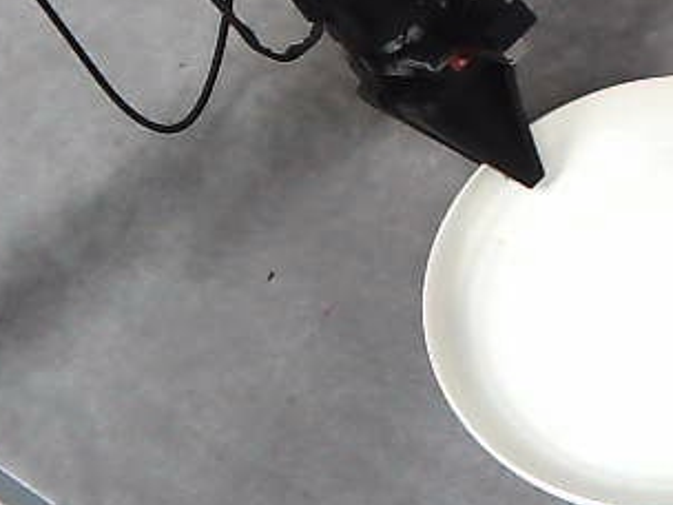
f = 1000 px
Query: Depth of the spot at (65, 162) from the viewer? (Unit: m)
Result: 0.634 metres
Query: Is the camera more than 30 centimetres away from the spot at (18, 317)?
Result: yes
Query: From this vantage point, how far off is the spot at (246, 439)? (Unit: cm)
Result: 48.4 centimetres
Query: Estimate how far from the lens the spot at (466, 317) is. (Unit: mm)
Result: 453 millimetres
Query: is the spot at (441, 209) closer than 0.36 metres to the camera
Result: no
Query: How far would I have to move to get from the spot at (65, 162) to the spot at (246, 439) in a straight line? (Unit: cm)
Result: 24.1 centimetres
